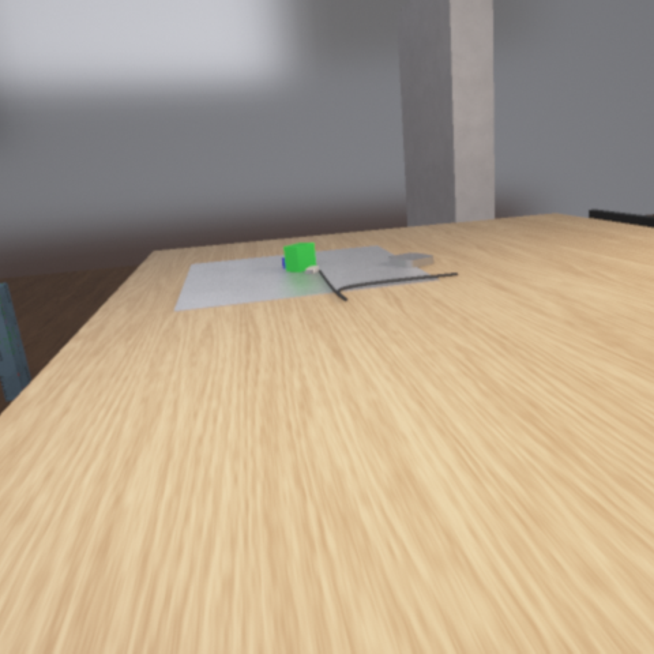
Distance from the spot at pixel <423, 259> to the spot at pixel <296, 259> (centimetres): 22.9
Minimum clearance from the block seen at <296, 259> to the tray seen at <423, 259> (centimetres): 13.7
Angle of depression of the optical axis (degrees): 16
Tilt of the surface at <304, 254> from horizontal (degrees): 89
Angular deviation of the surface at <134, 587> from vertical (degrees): 90
